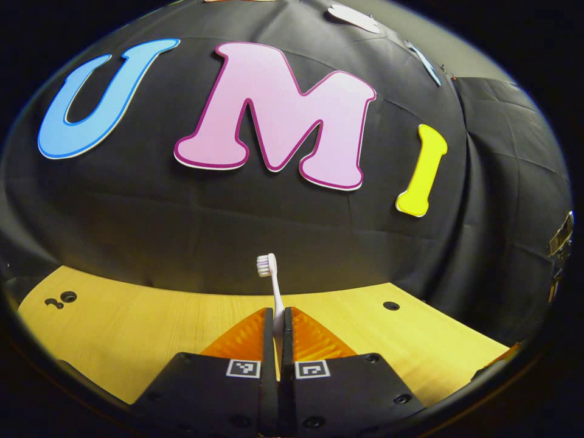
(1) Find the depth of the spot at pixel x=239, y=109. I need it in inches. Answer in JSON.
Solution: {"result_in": 10.4}
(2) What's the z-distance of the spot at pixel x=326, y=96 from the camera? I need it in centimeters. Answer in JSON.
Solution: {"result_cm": 30.0}
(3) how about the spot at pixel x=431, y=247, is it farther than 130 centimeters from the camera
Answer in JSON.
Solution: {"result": false}
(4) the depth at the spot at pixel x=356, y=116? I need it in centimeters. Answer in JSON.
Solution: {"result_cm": 33.4}
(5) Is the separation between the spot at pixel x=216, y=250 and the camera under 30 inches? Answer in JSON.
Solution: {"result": true}
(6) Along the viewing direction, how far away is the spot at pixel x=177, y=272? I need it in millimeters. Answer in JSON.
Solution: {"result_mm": 337}
